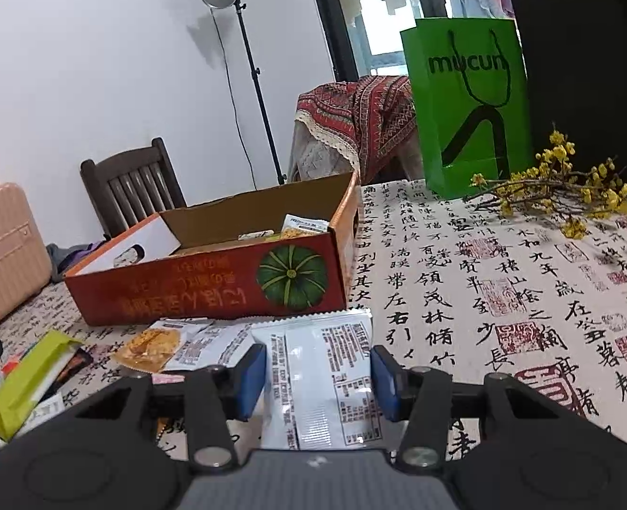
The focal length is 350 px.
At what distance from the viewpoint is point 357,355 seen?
136 millimetres

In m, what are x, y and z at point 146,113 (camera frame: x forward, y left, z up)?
(1.196, 0.651, 0.557)

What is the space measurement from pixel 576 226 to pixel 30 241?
900 mm

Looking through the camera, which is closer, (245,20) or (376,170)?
(376,170)

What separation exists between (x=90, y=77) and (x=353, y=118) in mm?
908

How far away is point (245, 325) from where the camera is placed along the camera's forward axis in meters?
0.293

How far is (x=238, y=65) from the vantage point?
1628mm

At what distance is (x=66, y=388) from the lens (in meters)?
0.260

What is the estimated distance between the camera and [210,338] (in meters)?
0.271

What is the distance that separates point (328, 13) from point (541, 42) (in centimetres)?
168.7

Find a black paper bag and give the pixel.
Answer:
[603, 83]

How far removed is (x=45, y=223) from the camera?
29.35 inches

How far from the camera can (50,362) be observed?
257 mm

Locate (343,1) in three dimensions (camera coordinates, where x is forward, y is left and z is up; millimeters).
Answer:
(1704, -171, 1513)

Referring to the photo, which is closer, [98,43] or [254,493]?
[254,493]

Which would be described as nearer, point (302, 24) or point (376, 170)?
point (376, 170)

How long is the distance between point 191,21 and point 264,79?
0.539 meters

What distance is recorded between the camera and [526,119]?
44.4 cm
